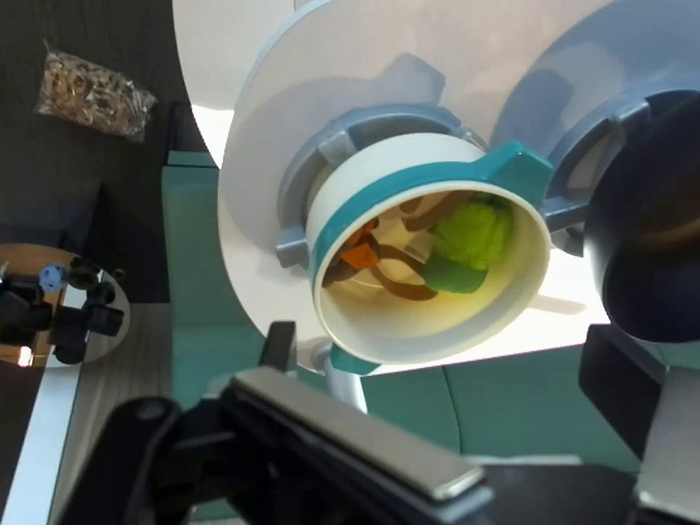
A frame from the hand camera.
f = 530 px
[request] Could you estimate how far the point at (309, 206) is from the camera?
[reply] 0.31 m.
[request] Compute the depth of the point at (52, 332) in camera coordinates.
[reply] 1.46 m.
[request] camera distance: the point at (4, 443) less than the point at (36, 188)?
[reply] Nope.
